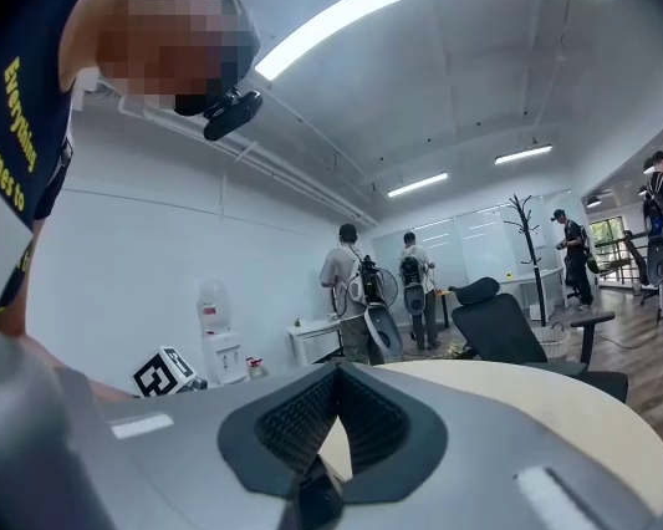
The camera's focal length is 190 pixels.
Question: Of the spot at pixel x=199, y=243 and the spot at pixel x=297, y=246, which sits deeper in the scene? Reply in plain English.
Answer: It's the spot at pixel x=297, y=246.

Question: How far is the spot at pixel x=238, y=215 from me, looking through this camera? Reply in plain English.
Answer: Approximately 2.19 m.

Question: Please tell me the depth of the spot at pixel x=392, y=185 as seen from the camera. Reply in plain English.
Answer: It's about 4.47 m away.

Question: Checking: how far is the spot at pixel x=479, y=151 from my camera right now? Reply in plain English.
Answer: About 3.11 m.

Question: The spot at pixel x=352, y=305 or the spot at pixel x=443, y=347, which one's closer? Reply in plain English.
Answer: The spot at pixel x=352, y=305, by the look of it.

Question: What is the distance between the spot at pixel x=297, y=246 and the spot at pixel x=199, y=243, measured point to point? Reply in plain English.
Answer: Straight line: 1.48 m.

